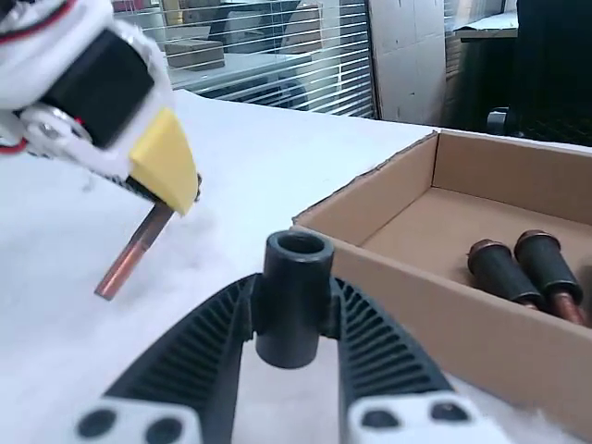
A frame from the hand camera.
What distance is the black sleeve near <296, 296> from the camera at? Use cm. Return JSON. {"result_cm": 11.2}
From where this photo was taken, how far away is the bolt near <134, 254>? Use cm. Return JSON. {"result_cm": 19.0}
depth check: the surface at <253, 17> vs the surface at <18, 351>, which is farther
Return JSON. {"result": "surface at <253, 17>"}
